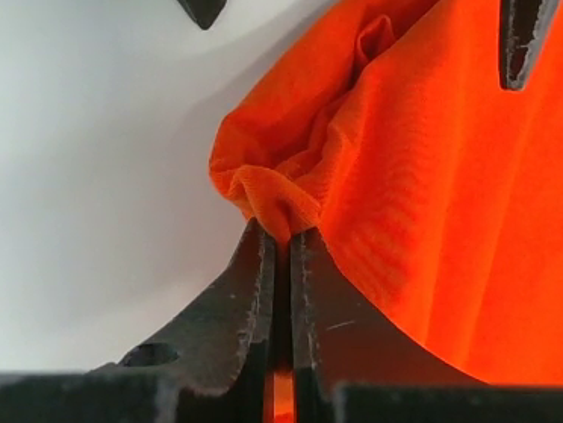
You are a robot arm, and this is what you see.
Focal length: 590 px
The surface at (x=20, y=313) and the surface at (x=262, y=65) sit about 11.3 centimetres from each other.
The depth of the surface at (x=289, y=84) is 19.4 centimetres.
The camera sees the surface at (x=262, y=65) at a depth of 21.4 centimetres.
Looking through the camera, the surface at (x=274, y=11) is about 21.5 centimetres away.
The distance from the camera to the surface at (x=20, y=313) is 18.3 centimetres.
